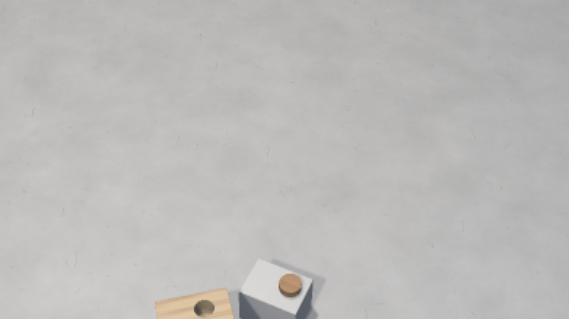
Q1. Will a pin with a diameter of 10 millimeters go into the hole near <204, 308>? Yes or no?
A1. yes

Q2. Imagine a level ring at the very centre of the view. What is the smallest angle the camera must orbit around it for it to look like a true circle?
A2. 44 deg

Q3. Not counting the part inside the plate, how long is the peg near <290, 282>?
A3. 8 millimeters

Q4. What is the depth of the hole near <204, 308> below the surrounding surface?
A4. 15 millimeters

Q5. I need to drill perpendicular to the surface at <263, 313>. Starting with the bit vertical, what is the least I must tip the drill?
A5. 90 deg

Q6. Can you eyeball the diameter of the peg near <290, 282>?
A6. 22 millimeters

